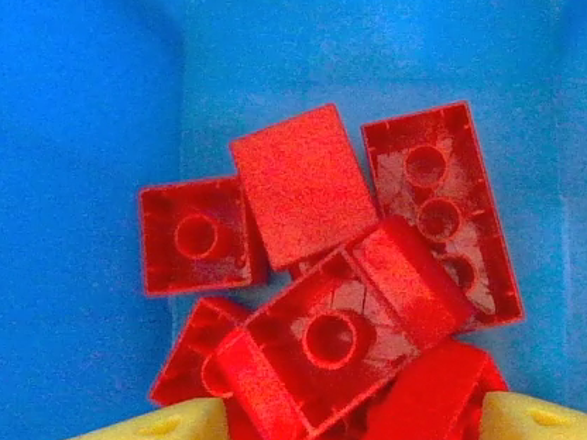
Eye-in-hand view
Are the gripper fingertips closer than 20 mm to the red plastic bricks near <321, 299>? No.
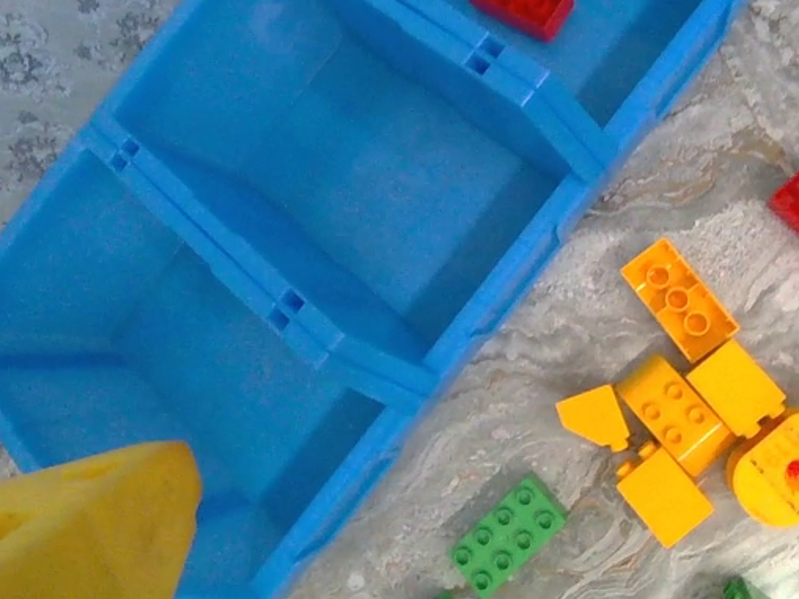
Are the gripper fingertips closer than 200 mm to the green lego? No.
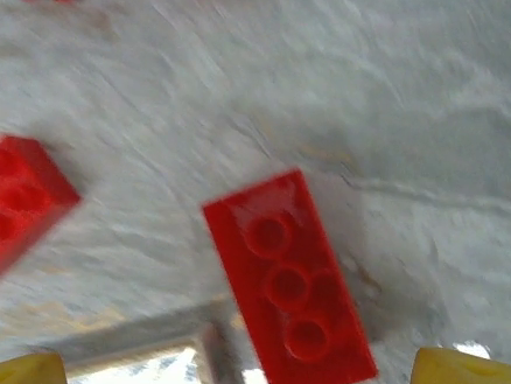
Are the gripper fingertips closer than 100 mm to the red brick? Yes.
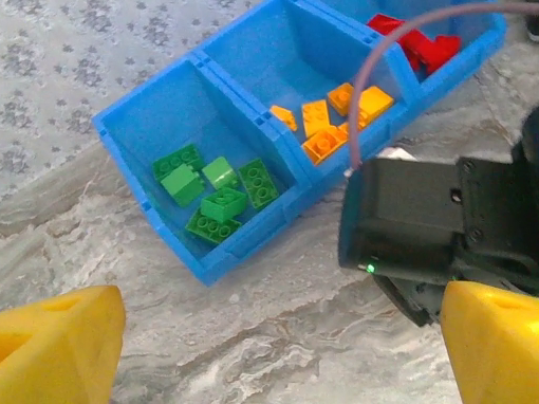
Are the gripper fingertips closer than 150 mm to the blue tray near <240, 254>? No.
